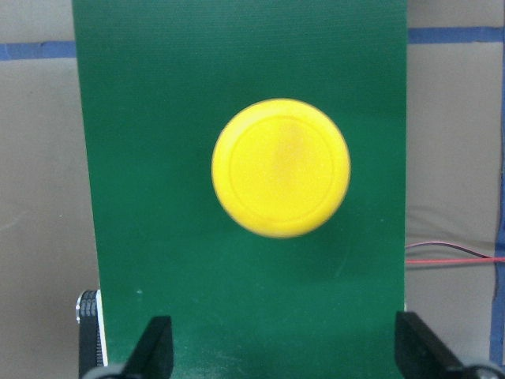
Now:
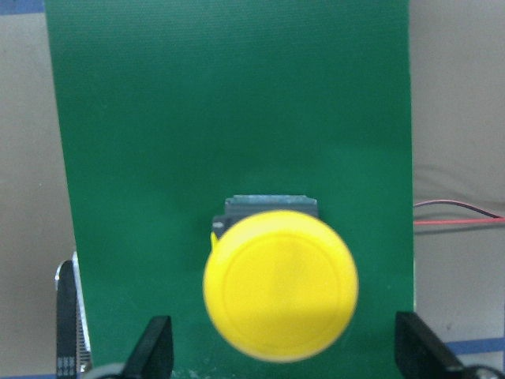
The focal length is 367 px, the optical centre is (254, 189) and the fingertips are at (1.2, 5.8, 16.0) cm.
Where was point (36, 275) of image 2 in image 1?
[55, 300]
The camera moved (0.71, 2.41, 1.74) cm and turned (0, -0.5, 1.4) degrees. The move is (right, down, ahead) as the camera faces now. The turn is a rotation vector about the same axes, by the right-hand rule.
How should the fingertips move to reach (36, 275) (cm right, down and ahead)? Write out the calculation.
Match in image 1: (55, 300)
Lens distortion: small
With the camera's turn undone = (55, 300) rotated by (0, 0.5, -1.4) degrees = (62, 304)
Disparity in y = 304 − 275 = 29 px
Pixels from centre = 304 − 189 = 115 px
Depth = (focal length × move down − pixels from centre × move ahead) / disparity = (367 × 2.41 − 115 × 1.74) / 29 = (884.47 − 200.1) / 29 = 684.37 / 29 = 23.6 cm
Right of the camera = (x − centre x) × depth / focal length = (36 − 254) × 23.6 / 367 = -14.0 cm
Down from the camera = (y − centre y) × depth / focal length = (275 − 189) × 23.6 / 367 = 5.5 cm
From the fingertips = (right, down, depth) − fingertips = (-14.0, 5.5, 23.6) − (1.2, 5.8, 16.0) = (-15.2, -0.3, 7.6) cm
If I closed now, would that point be between the fingertips? no
